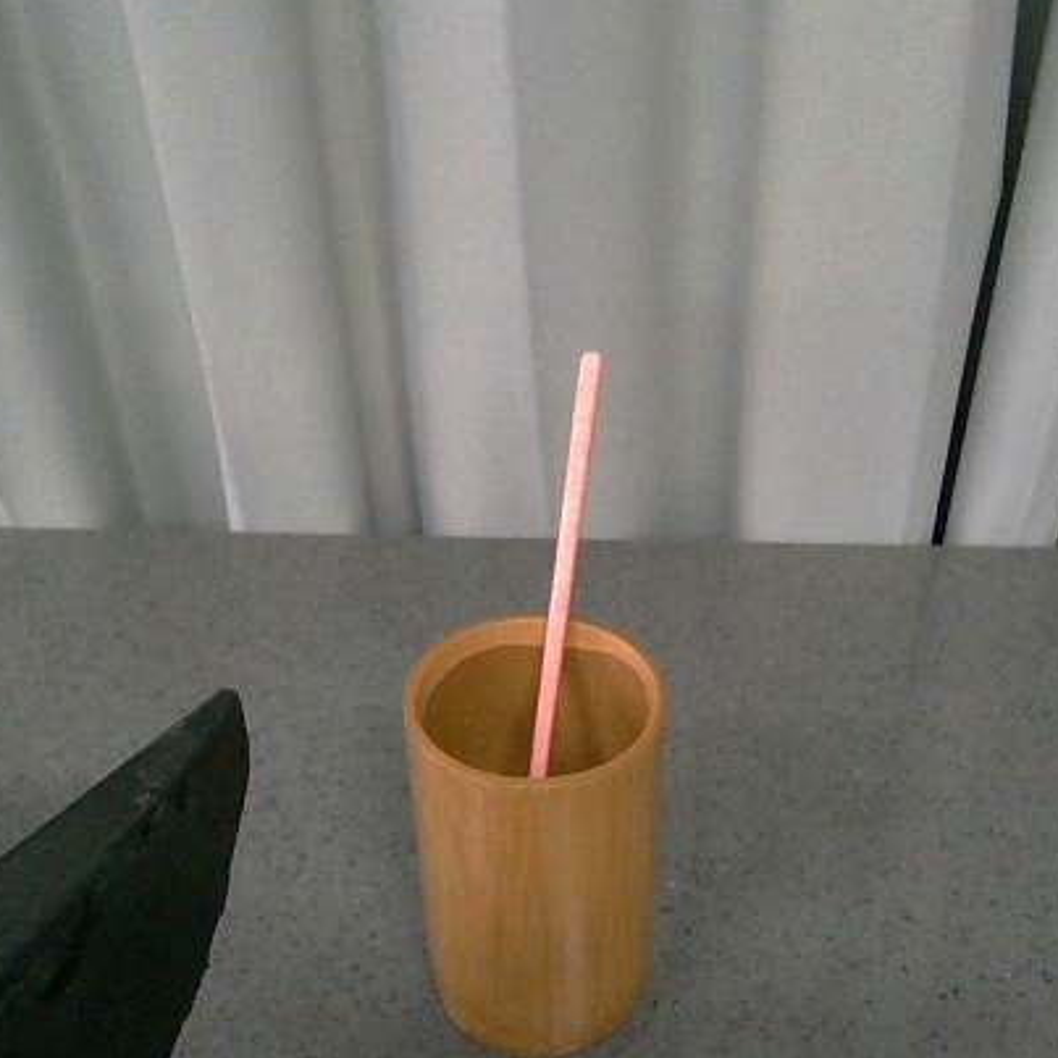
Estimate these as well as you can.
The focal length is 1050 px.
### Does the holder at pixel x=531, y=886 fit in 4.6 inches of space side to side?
Yes.

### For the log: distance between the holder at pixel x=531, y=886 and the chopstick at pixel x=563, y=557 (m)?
0.104 metres.

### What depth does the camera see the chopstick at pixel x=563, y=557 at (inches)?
13.8 inches.

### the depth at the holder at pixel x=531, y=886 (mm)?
310 millimetres.

